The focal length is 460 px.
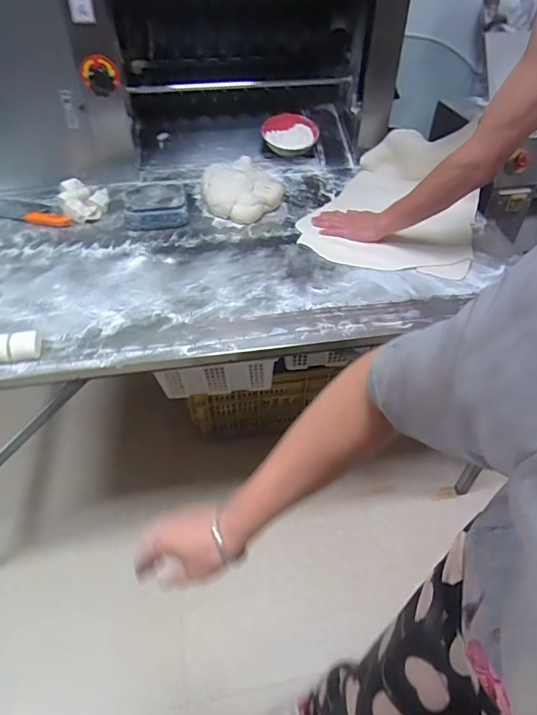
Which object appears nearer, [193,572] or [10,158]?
[193,572]

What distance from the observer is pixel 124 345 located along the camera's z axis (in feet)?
2.810

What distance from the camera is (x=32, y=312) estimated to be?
92.7 cm

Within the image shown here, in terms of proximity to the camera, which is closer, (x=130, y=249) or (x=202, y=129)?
(x=130, y=249)

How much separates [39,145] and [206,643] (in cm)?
140.1

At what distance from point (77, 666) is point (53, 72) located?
4.852 feet

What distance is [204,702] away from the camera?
107.5 centimetres

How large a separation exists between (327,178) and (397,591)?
3.871 ft

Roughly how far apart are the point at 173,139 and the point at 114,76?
1.068 ft

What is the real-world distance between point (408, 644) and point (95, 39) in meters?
1.492

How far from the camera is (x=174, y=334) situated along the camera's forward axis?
0.872 meters

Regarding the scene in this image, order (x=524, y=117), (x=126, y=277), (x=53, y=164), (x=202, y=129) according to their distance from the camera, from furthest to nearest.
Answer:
(x=202, y=129)
(x=53, y=164)
(x=126, y=277)
(x=524, y=117)

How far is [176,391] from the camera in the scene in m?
1.301

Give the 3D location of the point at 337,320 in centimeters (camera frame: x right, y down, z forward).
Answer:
(13.5, -7.3, 90.7)

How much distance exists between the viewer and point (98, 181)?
1360mm

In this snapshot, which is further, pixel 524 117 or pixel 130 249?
pixel 130 249

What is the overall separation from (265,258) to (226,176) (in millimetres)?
311

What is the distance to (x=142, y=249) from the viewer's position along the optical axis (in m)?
1.097

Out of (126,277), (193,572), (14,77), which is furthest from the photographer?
(14,77)

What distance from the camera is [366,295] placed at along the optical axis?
3.161 feet

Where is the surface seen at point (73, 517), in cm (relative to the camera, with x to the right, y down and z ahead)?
(-61.4, 50.3, 145.9)

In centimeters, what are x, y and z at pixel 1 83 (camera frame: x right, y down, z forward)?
(-69.1, -71.0, 120.0)

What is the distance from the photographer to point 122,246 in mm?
1111
